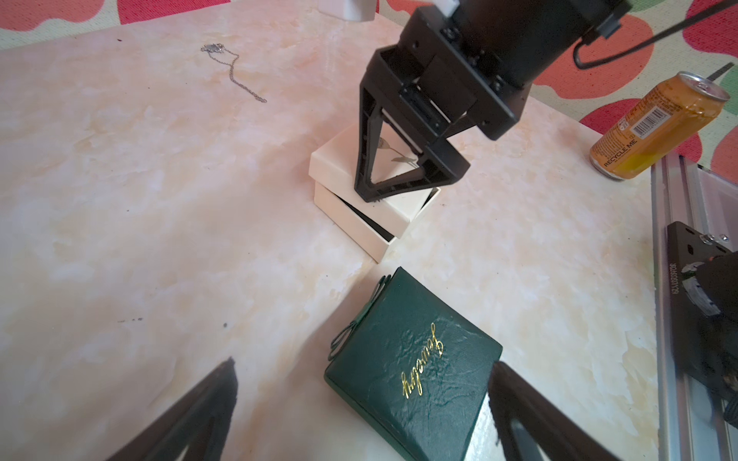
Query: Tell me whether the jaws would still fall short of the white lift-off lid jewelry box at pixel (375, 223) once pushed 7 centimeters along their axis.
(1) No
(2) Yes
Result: 2
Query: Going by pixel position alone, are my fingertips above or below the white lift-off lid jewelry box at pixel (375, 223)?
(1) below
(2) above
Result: 1
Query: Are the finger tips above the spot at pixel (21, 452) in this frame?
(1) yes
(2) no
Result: 1
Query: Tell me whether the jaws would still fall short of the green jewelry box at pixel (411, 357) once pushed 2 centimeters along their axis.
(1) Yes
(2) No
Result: 1
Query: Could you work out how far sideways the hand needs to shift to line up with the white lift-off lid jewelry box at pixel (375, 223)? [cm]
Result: right by 0.9 centimeters
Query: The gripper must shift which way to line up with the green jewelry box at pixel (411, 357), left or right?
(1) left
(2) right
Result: 2
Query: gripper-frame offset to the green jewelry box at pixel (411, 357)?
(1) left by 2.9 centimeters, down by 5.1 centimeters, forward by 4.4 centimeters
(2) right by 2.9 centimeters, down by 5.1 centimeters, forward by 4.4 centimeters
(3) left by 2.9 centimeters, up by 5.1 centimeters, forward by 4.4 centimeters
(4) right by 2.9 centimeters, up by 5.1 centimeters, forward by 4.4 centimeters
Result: 2
